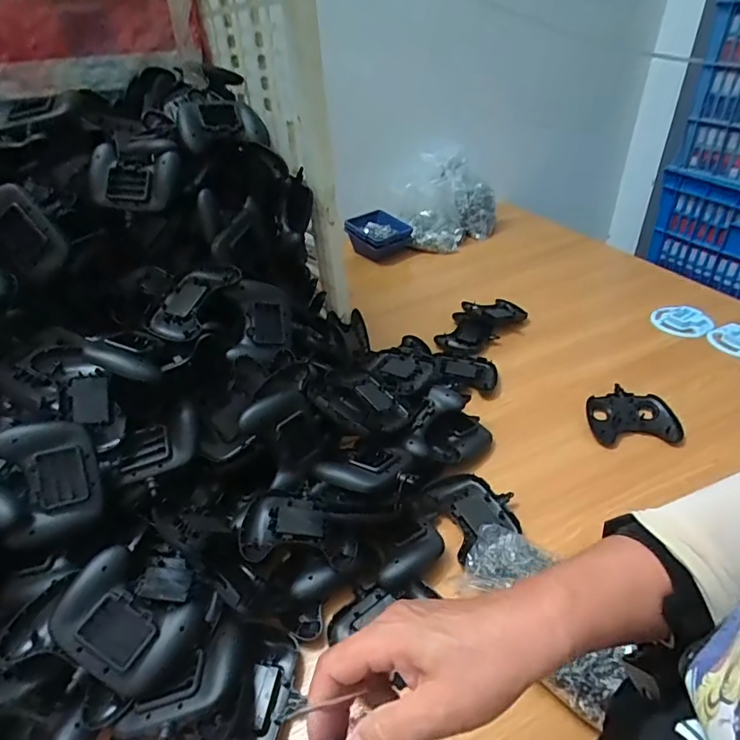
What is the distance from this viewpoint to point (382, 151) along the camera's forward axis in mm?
1156

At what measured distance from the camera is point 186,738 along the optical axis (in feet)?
1.421

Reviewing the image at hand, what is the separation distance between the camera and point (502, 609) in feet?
0.850

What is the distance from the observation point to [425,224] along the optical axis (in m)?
1.217

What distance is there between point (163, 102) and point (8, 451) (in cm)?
60.6

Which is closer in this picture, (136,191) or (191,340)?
(191,340)

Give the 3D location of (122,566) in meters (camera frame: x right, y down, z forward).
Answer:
(-0.239, 0.190, 0.470)

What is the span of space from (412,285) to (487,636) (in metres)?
0.960

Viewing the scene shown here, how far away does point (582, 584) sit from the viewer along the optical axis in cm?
25.9

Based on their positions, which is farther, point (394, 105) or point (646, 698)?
point (394, 105)

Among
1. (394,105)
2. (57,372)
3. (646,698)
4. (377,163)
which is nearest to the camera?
(646,698)

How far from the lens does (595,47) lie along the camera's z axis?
85.1 cm

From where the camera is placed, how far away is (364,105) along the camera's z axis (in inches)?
42.39

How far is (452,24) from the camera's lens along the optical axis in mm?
718

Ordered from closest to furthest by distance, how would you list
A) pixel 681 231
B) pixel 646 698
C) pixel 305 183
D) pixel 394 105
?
pixel 646 698 < pixel 305 183 < pixel 394 105 < pixel 681 231

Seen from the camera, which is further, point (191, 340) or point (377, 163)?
point (377, 163)

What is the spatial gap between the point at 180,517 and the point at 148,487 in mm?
57

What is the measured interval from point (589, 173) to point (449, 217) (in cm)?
49.4

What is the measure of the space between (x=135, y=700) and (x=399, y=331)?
0.686 m

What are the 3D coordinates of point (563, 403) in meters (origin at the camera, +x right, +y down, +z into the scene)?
(0.316, 0.054, 0.793)

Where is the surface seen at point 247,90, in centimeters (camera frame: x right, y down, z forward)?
(-19.8, -45.3, 78.7)

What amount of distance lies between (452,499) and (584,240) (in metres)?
0.870

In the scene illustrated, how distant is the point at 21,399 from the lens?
0.525 m
